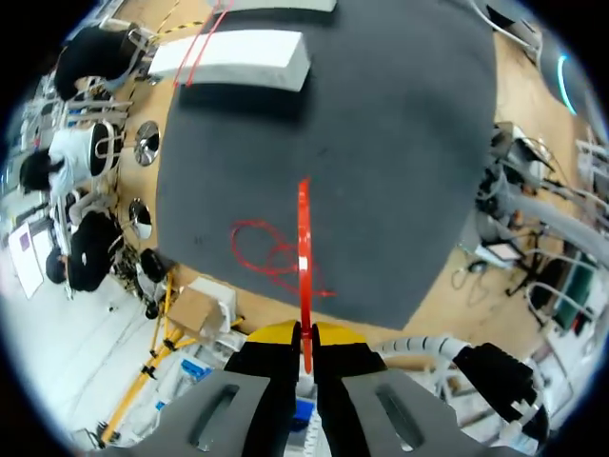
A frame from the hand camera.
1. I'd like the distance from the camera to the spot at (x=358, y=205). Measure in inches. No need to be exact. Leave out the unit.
14
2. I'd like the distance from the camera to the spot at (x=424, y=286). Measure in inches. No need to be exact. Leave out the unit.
15
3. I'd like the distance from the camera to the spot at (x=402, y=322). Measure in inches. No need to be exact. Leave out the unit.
17
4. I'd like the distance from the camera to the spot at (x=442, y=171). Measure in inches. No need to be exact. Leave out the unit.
12
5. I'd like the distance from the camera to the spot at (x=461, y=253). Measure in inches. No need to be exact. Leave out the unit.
45
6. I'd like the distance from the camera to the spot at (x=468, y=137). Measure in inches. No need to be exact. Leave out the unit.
11
